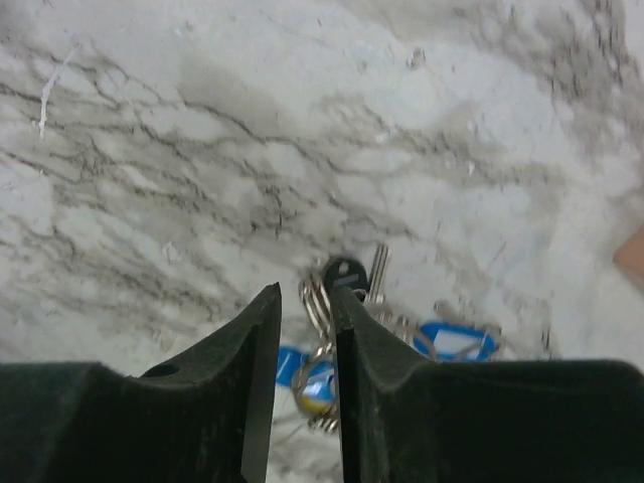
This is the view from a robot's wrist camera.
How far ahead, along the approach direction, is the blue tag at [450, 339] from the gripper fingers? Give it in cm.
2.0 cm
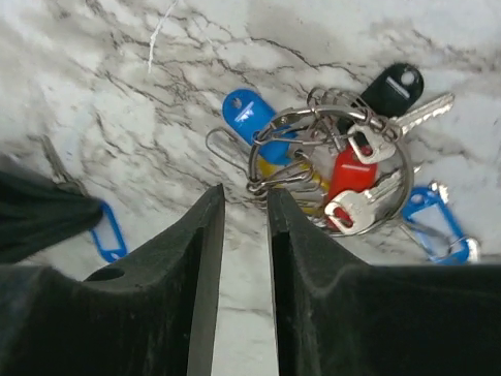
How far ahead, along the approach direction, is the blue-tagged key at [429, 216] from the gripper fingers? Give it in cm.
2.4 cm
